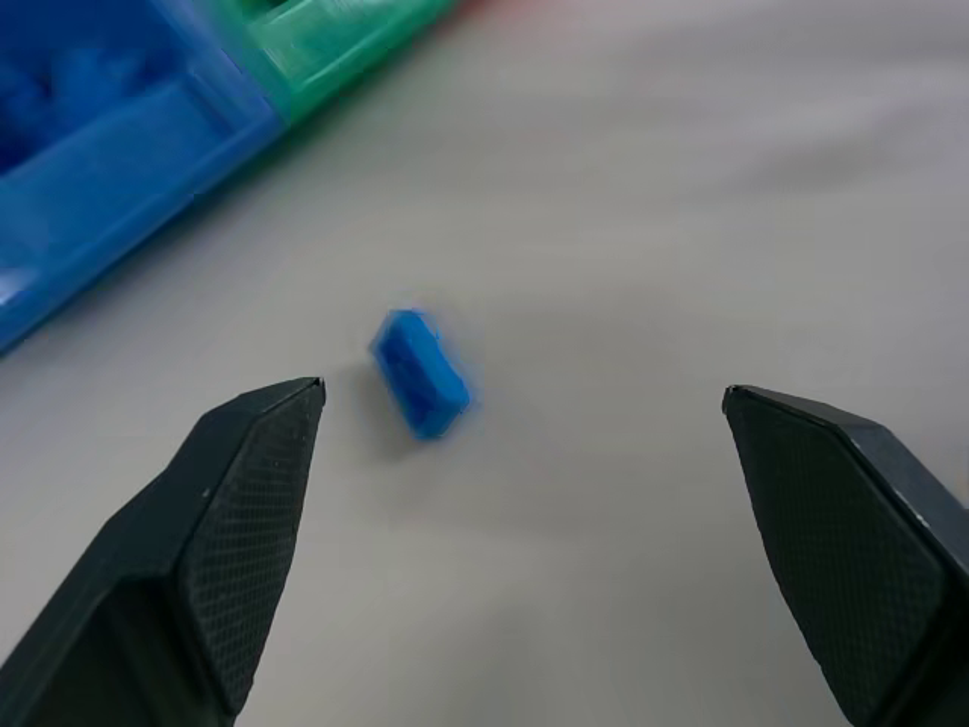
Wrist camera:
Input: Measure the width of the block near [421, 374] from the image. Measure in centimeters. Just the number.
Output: 1.8
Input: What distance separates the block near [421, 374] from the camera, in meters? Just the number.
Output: 0.152
